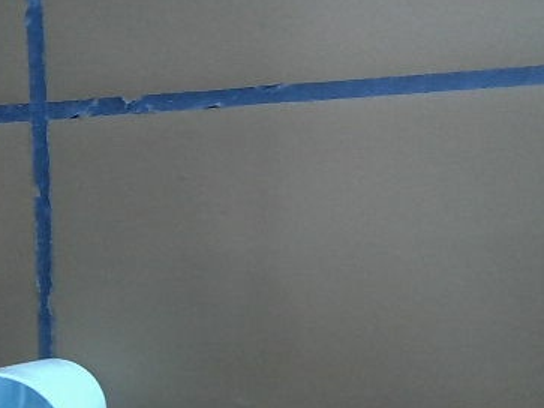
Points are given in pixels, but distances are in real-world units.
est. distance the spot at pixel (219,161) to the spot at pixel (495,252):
6.0 in
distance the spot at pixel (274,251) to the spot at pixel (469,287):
4.1 in
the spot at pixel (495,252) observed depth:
14.5 in
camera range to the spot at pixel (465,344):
14.5 in
